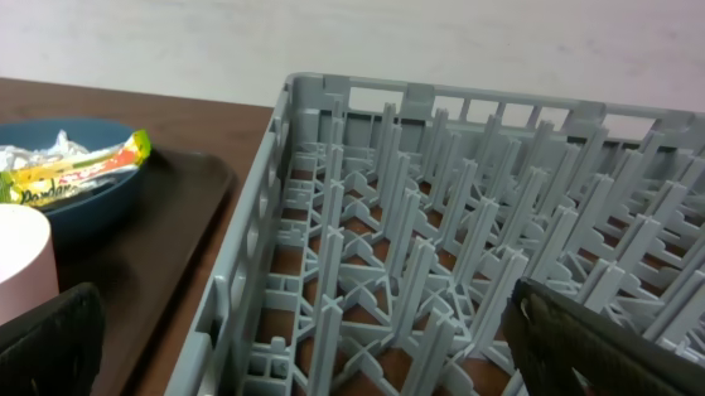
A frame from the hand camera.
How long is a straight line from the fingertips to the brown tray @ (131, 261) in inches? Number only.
10.8

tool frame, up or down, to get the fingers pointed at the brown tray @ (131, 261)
down

